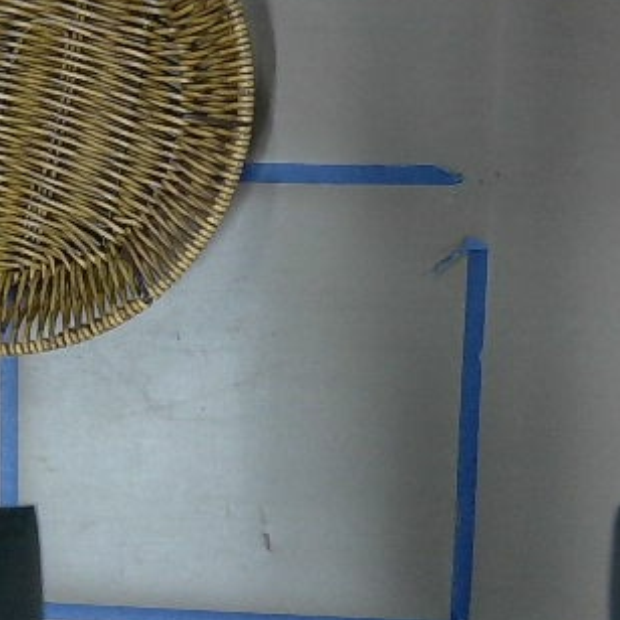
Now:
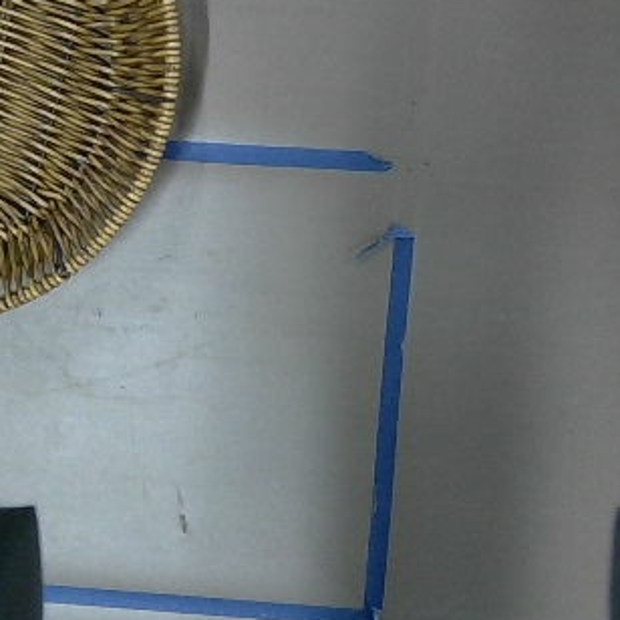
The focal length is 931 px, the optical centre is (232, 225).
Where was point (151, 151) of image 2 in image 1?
[229, 175]
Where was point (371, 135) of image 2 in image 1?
[440, 150]
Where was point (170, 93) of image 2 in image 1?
[245, 117]
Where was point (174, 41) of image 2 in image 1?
[247, 66]
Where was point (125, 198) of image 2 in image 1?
[204, 222]
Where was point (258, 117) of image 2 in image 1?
[327, 137]
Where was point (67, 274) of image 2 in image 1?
[150, 299]
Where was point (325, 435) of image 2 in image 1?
[405, 449]
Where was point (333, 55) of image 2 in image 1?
[399, 72]
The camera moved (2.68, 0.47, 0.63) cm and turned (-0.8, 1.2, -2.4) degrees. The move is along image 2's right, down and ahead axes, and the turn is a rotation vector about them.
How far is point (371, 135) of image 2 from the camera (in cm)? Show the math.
Match in image 1: (440, 150)
Lens distortion: small
Without the rotation = (440, 150) rotated by (0.8, -1.2, 2.4) degrees = (423, 146)
Disparity in x = 423 - 371 = 52 px
Pixels from centre = 423 - 232 = 191 px
Depth = (focal length * move right - pixels from centre * move ahead) / disparity = (931 * 2.68 - 191 * 0.63) / 52 = (2495.08 - 120.33) / 52 = 2374.75 / 52 = 45.7 cm
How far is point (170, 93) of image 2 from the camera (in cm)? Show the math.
Match in image 1: (245, 117)
Lens distortion: small
Without the rotation = (245, 117) rotated by (0.8, -1.2, 2.4) degrees = (230, 104)
Disparity in x = 230 - 170 = 60 px
Pixels from centre = 230 - 232 = -2 px
Depth = (focal length * move right - pixels from centre * move ahead) / disparity = (931 * 2.68 - (-2) * 0.63) / 60 = (2495.08 - (-1.26)) / 60 = 2496.34 / 60 = 41.6 cm
